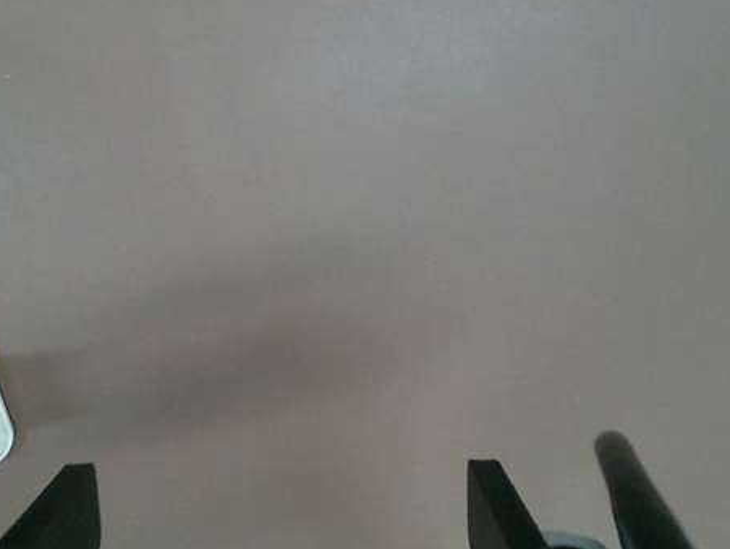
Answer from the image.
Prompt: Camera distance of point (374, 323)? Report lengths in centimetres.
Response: Somewhere near 63.5 cm.

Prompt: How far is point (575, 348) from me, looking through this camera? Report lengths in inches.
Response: I'd say 25.6 in.

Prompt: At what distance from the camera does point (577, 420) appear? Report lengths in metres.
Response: Close to 0.666 m.

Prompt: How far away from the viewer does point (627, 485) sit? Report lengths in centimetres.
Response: The depth is 13.5 cm.

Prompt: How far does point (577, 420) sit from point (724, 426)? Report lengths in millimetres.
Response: Straight line: 152 mm.

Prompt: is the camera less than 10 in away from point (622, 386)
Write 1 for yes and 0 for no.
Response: 0

